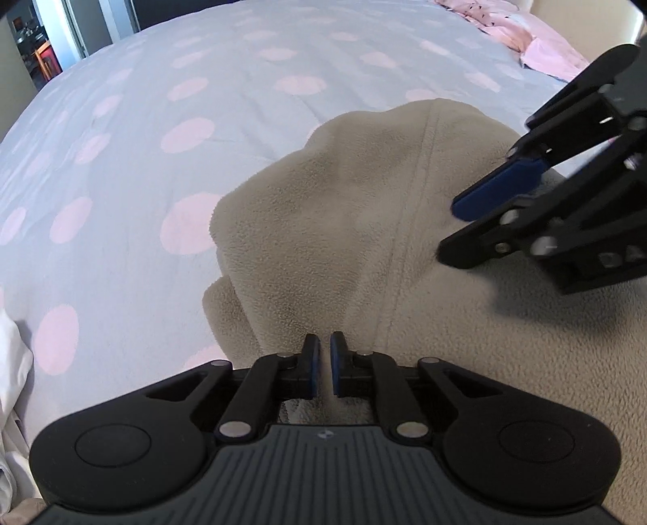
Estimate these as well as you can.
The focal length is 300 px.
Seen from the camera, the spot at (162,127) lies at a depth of 33.1 centimeters.
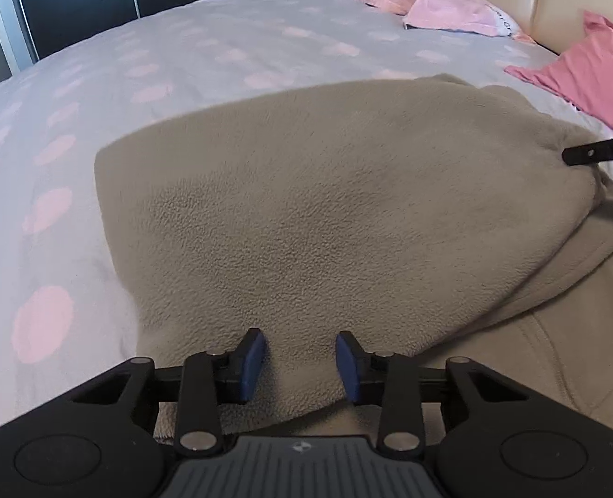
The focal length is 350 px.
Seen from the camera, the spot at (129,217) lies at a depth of 16.7 centimeters.
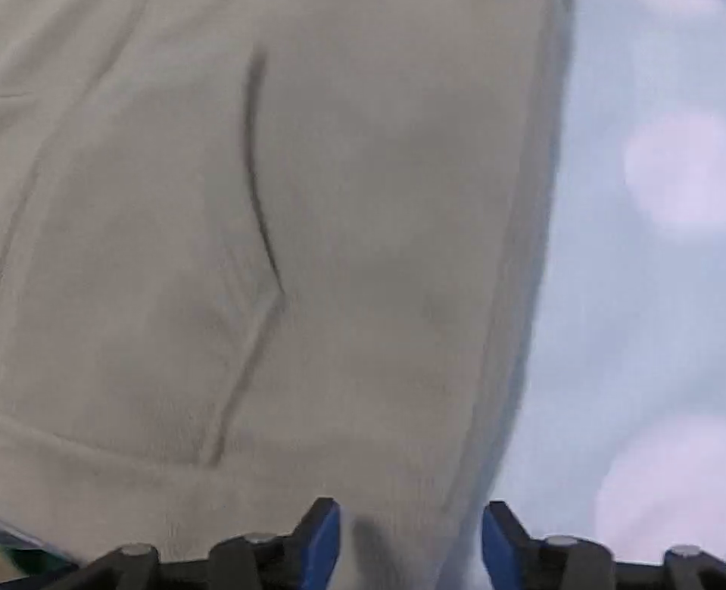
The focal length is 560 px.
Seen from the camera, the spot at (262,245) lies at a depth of 25.0 centimeters.
